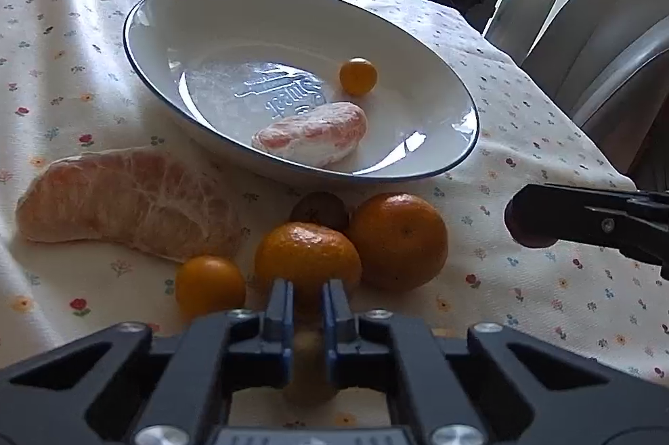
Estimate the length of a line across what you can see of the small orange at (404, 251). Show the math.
Actual size ≈ 4.1 cm
Opposite edges: (383, 194), (417, 287)
Apparent size = sqrt((417 - 383)^2 + (287 - 194)^2) = 99 px
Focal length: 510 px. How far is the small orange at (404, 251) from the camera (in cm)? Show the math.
Depth = focal length * actual size / apparent size = 510 * 4.1 / 99 = 21.1 cm
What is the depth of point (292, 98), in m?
0.30
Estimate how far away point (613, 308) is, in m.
0.25
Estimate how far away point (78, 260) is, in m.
0.18
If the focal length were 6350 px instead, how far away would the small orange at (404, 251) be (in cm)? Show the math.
Depth = focal length * actual size / apparent size = 6350 * 4.1 / 99 = 263.0 cm
